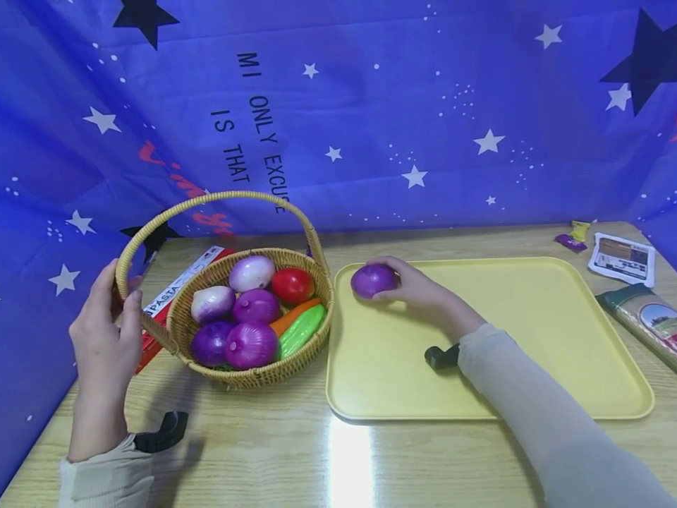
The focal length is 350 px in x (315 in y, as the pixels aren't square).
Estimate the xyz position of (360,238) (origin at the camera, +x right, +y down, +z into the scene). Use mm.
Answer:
(48, -38, 756)

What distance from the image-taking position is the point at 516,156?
1.940 ft

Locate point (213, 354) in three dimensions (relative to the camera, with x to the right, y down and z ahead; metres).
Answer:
(-0.180, 0.160, 0.508)

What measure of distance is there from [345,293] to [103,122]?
47.4cm

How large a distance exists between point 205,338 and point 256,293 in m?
0.102

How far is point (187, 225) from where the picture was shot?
28.54 inches

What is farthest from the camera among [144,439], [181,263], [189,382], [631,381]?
[181,263]

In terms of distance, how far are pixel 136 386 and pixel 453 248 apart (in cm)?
61.0

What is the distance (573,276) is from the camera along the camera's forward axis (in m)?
0.591

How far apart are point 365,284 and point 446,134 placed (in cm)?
30.5

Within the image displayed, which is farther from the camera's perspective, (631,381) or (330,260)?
(330,260)

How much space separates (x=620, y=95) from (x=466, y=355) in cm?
48.3

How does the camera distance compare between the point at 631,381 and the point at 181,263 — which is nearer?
the point at 631,381

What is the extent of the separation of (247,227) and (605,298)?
2.126 ft

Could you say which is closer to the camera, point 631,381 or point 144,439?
point 144,439

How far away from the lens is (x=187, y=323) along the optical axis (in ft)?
1.856

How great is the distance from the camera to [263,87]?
1.658 feet

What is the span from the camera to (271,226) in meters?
0.673

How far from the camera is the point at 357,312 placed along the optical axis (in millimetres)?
590

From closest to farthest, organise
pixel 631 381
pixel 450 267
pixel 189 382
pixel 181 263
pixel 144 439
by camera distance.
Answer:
pixel 144 439 → pixel 631 381 → pixel 189 382 → pixel 450 267 → pixel 181 263

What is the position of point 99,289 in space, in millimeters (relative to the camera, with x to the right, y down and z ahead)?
(-248, 41, 372)

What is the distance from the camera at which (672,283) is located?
571mm

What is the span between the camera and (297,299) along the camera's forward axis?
0.585m
